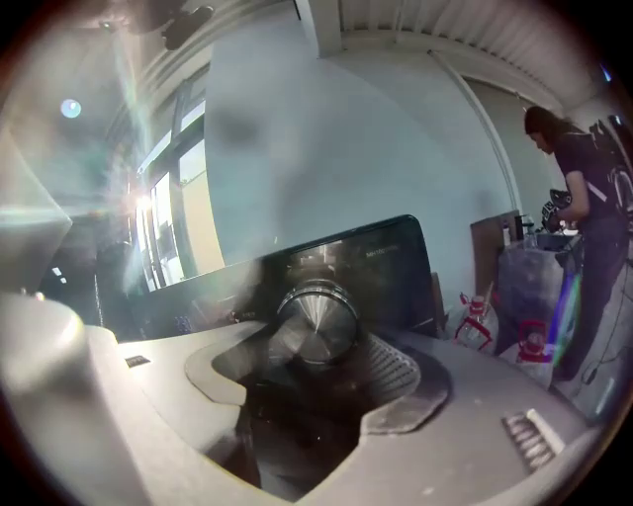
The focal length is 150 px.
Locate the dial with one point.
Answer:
(317,314)

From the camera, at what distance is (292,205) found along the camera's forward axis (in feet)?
2.938

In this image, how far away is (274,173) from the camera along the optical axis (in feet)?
2.913

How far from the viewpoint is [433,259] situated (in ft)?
2.637

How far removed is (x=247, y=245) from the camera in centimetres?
96.8

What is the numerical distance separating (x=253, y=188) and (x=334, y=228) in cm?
61.0

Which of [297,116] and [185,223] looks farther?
[185,223]

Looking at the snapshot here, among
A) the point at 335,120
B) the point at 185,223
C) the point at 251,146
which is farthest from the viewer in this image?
the point at 185,223

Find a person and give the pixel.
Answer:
(583, 197)

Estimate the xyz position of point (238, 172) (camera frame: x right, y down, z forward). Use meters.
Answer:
(-0.556, -0.567, 0.922)

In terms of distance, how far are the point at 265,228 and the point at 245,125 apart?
854 millimetres

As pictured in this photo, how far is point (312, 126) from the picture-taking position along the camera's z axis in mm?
816

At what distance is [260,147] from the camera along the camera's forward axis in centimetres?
88.1

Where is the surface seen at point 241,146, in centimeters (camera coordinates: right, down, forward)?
(-55.2, -77.6, 89.8)

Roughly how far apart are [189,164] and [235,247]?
1592 mm

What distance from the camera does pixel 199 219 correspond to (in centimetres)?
143.4

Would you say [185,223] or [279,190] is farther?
[185,223]

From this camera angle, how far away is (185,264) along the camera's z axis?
148.5cm

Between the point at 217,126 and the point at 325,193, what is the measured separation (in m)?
1.160
